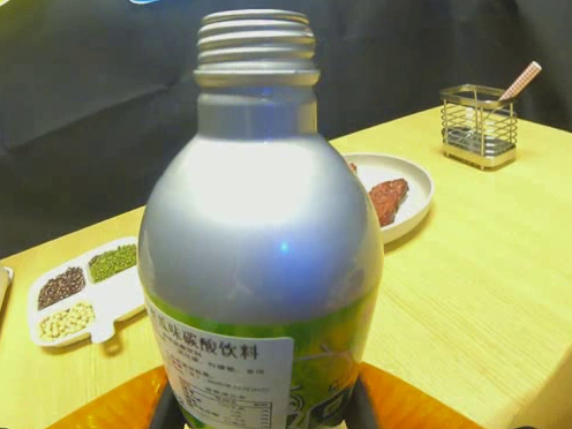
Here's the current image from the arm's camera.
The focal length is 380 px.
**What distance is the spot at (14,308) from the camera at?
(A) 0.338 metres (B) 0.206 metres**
(A) 0.338 metres

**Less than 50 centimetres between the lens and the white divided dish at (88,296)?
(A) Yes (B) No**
(A) Yes

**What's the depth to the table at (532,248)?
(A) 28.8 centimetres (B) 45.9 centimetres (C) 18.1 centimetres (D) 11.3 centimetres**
(A) 28.8 centimetres

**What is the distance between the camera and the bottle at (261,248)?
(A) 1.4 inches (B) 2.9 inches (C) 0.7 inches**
(B) 2.9 inches

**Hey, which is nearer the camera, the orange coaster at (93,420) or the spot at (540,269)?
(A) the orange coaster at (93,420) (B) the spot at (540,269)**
(A) the orange coaster at (93,420)

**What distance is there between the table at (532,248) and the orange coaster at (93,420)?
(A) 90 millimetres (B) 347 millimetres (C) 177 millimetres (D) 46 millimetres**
(B) 347 millimetres

